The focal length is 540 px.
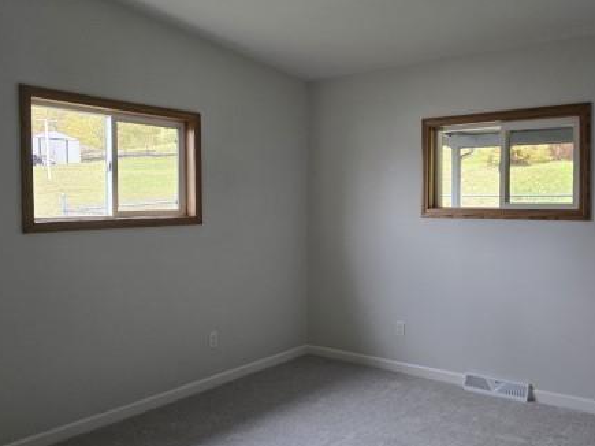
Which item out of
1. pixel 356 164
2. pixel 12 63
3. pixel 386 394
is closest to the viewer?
pixel 12 63

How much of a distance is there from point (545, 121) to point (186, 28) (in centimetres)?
252

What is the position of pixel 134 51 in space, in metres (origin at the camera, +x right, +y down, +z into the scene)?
(-1.03, -1.10, 3.52)

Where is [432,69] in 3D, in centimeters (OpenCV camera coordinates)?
(103, -117, 400)

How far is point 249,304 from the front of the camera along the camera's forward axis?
436 cm

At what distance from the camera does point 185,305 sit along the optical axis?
153 inches

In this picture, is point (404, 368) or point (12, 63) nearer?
point (12, 63)

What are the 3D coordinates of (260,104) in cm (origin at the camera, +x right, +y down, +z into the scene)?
(-29, -96, 438)

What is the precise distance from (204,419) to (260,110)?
2.36 meters

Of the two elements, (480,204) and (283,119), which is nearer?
(480,204)

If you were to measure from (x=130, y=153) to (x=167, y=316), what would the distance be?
44.3 inches

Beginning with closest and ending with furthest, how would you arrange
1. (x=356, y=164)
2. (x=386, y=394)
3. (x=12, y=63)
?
(x=12, y=63)
(x=386, y=394)
(x=356, y=164)

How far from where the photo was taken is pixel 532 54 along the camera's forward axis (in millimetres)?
3504

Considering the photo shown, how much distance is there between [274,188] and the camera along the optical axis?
455 cm

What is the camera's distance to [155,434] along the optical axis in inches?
127

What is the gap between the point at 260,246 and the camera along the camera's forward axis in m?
4.44

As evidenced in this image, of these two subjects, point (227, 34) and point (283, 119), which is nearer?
point (227, 34)

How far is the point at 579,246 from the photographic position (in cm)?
336

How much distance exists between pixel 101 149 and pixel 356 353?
257cm

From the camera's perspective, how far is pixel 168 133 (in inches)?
153

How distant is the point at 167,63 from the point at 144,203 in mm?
958

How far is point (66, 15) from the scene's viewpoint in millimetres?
3177

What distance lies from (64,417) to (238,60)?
2703 millimetres
